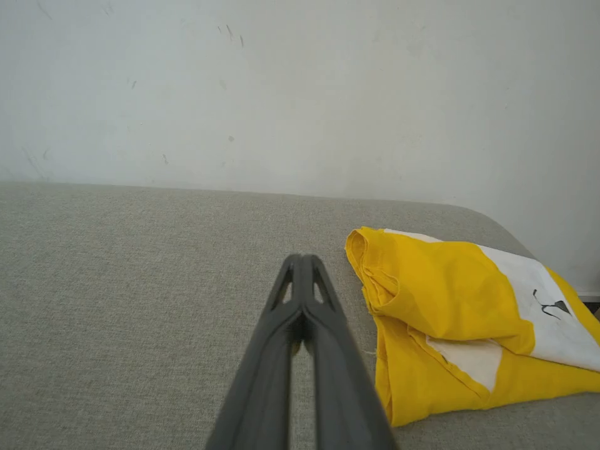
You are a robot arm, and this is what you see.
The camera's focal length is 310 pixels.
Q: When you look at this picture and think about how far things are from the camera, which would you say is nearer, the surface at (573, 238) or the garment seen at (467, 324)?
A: The garment seen at (467, 324).
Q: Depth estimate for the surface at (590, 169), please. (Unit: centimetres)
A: 56.0 centimetres.
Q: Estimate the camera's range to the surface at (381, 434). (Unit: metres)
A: 0.052 metres.
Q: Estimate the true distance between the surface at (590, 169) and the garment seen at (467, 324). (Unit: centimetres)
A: 56.7 centimetres.
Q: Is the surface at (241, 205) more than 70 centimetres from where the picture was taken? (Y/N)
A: N.
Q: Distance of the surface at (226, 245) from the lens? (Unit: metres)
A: 0.331 metres.
